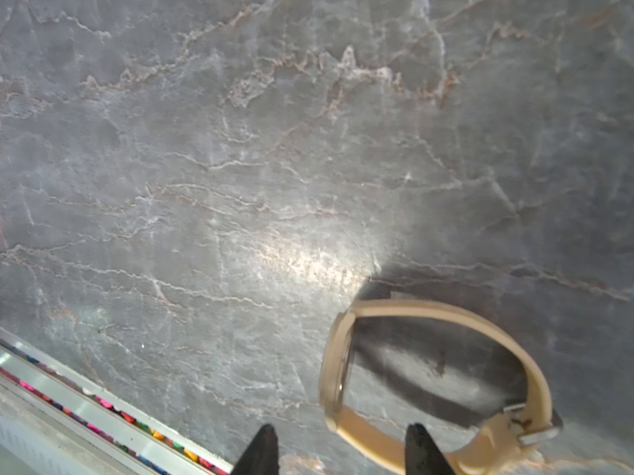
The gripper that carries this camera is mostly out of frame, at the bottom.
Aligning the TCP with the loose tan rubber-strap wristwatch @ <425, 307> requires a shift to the right.
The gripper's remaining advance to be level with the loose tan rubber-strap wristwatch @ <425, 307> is 3 cm.
